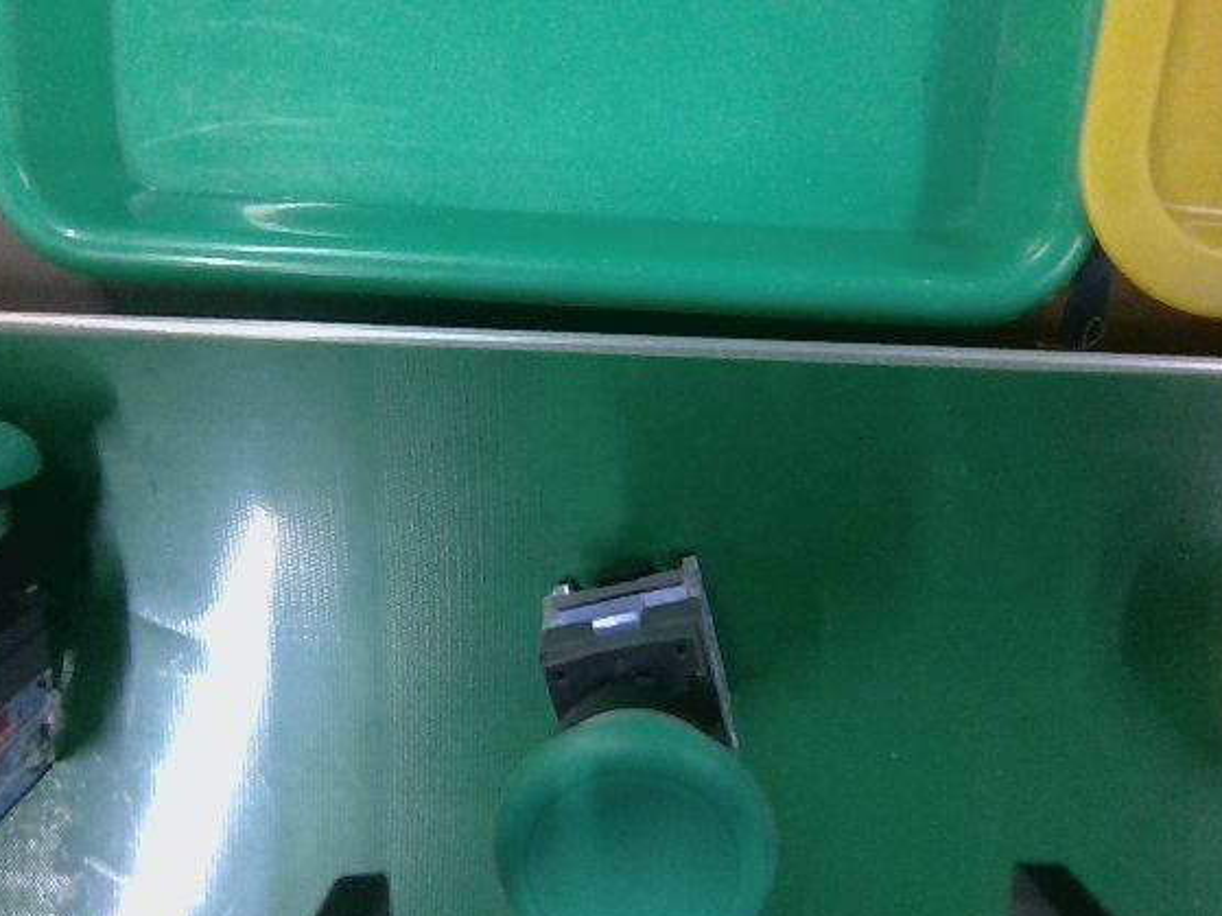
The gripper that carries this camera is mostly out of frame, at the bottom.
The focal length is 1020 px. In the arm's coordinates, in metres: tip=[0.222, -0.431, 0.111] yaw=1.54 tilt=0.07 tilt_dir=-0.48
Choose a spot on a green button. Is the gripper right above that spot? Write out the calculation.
Green button: pixel (637, 829)
Spot straight below the gripper: (693, 890)
Gap right in the image: about -0.009 m
Gap up in the image: about 0.018 m
Image right, in the arm's axes = (cos(yaw), sin(yaw)) = (cos(1.54), sin(1.54)) = (0.031, 1.000)
Image up, in the arm's axes = (-sin(yaw), cos(yaw)) = (-1.000, 0.031)
Move = gap right * image right + gap up * image up = -0.009 * (0.031, 1.000) + 0.018 * (-1.000, 0.031) = (-0.018, -0.008) m
Goal = tip + move = (0.222, -0.431) + (-0.018, -0.008) = (0.204, -0.439) m
Distance to move = sqrt((-0.018)^2 + (-0.008)^2) = 0.01970 m
Lined up (within 0.02 m)? 0.01970 < 0.02, so yes
